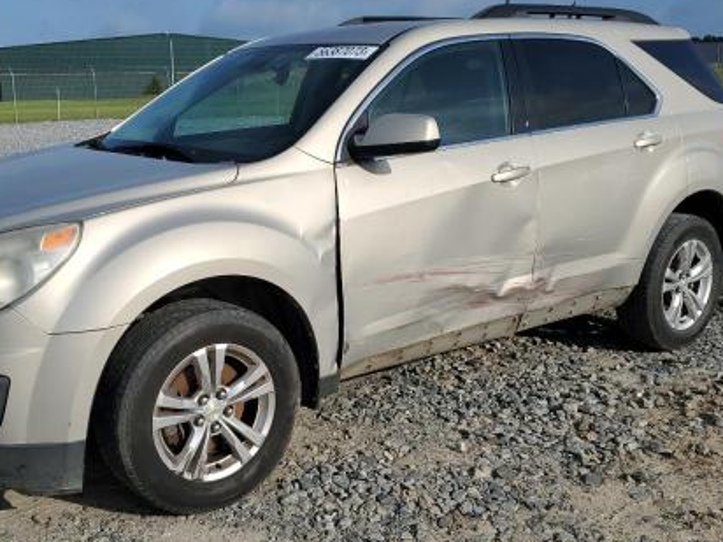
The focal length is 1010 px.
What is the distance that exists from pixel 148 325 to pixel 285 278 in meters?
0.62

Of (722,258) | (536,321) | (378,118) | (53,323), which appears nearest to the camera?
(53,323)

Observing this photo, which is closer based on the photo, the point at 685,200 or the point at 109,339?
the point at 109,339

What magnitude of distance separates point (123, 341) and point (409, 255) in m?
1.39

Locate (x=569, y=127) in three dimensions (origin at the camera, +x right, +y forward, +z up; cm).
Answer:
(105, 522, 72)

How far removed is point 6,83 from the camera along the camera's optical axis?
41.5m

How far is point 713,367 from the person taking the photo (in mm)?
5766

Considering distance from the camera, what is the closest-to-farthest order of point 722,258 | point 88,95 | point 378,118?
1. point 378,118
2. point 722,258
3. point 88,95

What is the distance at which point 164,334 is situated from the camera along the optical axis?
3.59 metres

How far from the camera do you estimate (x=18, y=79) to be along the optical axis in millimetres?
41874

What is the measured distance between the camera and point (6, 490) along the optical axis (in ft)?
13.0

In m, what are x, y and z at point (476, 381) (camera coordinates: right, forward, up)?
(0.62, 5.47, -0.60)

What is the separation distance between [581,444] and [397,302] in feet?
3.55

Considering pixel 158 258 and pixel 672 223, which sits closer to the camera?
pixel 158 258

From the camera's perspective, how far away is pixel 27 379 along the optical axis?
340 centimetres

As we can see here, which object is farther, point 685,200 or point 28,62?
point 28,62

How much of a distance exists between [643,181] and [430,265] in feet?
5.32

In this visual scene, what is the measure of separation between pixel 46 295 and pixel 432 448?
195 centimetres

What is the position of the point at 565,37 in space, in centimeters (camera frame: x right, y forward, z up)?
(106, 541, 121)

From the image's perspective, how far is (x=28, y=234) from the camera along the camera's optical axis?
350cm

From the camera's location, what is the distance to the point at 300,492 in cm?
410

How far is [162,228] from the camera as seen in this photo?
3.67m

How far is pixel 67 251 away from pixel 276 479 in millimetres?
1381
